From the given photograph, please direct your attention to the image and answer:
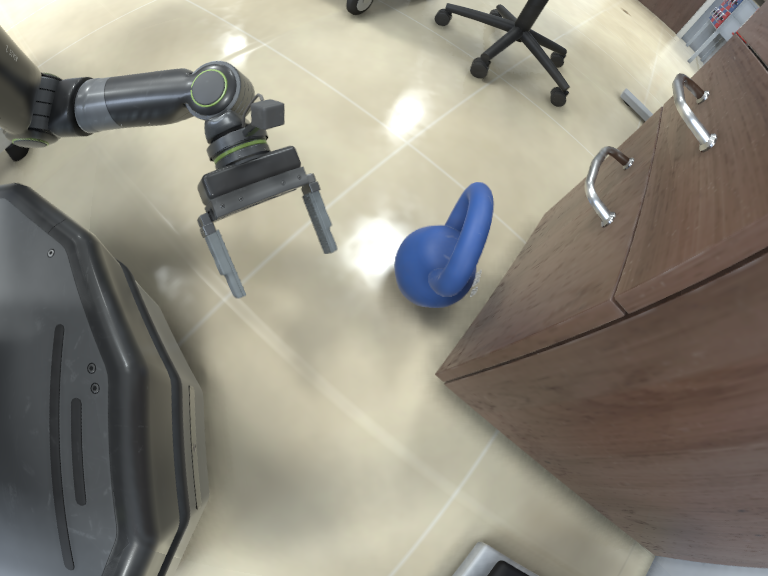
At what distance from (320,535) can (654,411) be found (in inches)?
17.14

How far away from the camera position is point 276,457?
1.516ft

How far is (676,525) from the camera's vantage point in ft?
1.186

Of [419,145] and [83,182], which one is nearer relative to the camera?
[83,182]

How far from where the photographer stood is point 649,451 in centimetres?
30.1

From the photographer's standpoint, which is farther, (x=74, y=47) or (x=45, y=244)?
(x=74, y=47)

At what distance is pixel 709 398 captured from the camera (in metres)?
0.205

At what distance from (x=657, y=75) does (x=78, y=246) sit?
7.830 ft

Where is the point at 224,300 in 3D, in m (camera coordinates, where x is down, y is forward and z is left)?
(0.018, 0.519, 0.234)

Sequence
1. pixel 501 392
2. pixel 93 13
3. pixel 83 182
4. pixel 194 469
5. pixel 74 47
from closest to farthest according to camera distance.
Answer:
pixel 194 469 < pixel 501 392 < pixel 83 182 < pixel 74 47 < pixel 93 13

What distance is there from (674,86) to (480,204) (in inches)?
10.07

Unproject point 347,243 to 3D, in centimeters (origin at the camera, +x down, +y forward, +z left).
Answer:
(-7.1, 60.2, 5.9)

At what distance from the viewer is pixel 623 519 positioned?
1.526ft

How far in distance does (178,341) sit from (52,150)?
1.686ft

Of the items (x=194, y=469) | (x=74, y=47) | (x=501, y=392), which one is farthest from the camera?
(x=74, y=47)

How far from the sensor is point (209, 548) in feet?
1.277

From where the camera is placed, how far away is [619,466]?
361 millimetres

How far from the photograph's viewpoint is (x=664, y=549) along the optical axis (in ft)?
1.465

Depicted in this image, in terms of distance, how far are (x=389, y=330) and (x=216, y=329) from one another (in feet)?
0.841

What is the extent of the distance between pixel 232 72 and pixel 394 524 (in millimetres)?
601

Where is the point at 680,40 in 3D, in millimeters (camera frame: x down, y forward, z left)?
(-2447, 2332, -2932)

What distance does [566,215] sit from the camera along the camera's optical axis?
1.694 ft

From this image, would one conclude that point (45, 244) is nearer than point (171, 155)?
Yes
